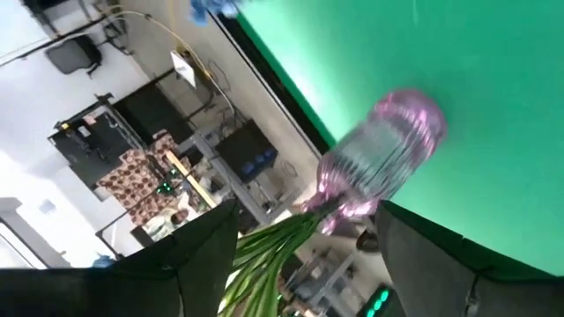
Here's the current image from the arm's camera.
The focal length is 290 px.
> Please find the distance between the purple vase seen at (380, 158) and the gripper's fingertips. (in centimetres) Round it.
12 cm
